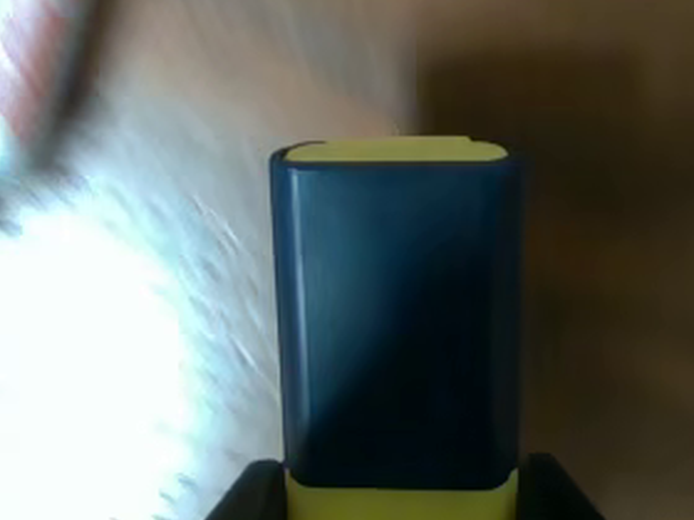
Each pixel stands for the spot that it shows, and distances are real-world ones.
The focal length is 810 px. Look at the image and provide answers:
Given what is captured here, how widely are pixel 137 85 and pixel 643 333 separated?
0.074 metres

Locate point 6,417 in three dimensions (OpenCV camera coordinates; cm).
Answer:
(-4.9, 2.2, 12.0)

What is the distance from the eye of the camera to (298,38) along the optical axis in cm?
10.1

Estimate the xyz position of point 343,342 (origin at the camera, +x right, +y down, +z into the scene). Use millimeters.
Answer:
(0, 7, 72)

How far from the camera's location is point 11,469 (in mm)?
123

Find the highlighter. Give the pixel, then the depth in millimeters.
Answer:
(395, 397), 73 millimeters

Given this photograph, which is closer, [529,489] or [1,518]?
[529,489]

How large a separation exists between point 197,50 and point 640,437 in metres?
0.080

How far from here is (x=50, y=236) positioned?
0.367ft

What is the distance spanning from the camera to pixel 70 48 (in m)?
0.098

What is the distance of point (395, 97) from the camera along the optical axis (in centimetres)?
10.1

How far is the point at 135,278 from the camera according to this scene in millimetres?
112

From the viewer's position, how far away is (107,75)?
105 millimetres

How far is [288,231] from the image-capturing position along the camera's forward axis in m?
0.071

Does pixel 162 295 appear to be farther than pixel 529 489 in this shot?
Yes

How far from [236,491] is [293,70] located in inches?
2.02

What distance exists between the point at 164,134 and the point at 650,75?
0.063m

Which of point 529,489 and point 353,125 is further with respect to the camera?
point 353,125
